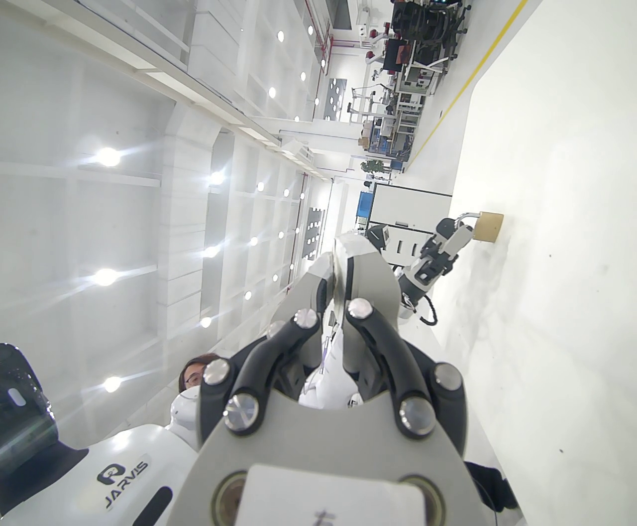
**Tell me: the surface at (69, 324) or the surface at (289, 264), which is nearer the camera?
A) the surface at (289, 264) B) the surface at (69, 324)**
B

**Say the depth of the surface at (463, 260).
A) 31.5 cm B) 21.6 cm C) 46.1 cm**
C

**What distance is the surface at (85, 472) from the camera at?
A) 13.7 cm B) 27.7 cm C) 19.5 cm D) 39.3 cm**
B

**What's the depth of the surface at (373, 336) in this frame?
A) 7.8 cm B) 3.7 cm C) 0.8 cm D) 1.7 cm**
A

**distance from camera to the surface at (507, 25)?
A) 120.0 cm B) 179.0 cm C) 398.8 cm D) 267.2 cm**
B

